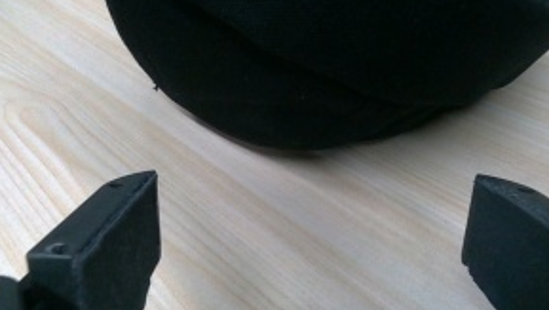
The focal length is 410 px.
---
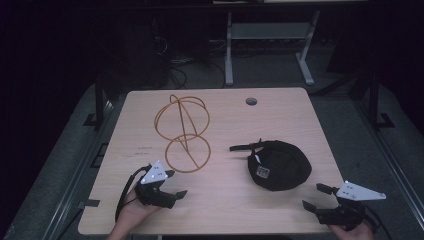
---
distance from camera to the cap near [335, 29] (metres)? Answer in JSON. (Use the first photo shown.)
{"value_m": 0.119}
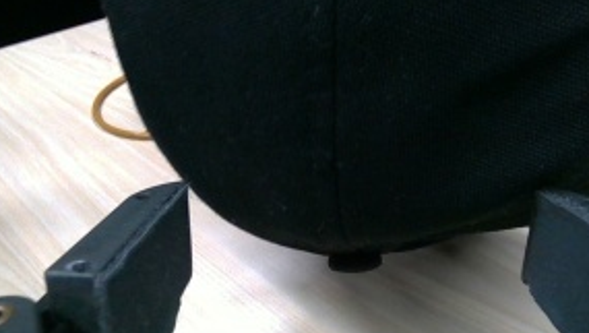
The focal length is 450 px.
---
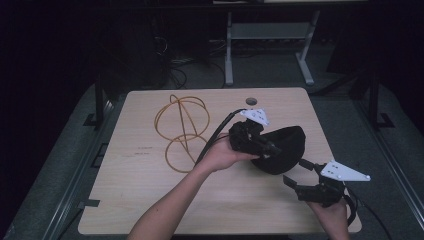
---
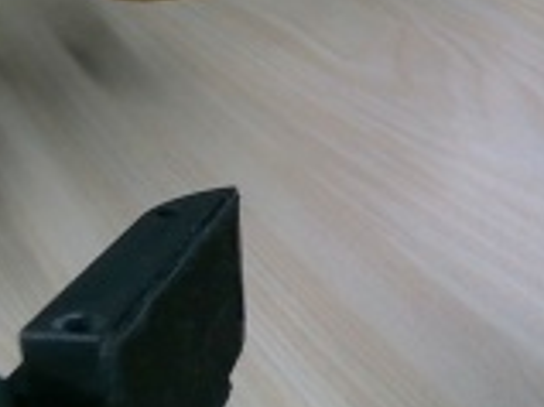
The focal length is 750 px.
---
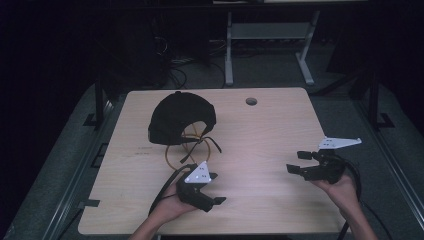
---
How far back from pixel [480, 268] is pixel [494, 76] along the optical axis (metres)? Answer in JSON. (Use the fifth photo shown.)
{"value_m": 0.041}
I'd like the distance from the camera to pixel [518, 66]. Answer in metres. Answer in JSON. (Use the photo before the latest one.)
{"value_m": 0.245}
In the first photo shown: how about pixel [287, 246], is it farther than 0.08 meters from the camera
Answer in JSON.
{"value": true}
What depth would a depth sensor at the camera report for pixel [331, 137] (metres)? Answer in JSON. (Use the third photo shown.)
{"value_m": 0.107}
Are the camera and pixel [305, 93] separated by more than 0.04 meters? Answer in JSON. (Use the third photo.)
{"value": true}
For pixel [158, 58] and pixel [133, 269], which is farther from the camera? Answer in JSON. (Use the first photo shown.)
{"value": "pixel [158, 58]"}
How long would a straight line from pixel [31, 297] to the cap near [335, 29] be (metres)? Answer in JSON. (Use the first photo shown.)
{"value_m": 0.097}
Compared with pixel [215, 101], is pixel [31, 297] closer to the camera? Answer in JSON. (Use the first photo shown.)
{"value": true}
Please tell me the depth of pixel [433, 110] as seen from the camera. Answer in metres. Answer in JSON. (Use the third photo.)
{"value_m": 0.102}
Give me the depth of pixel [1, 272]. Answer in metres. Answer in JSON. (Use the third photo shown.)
{"value_m": 0.253}
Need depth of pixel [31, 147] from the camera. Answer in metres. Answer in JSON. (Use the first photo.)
{"value_m": 0.187}
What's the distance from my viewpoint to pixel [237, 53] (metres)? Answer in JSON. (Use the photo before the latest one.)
{"value_m": 0.310}
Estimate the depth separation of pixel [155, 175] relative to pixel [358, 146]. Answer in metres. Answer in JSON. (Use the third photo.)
{"value_m": 0.211}
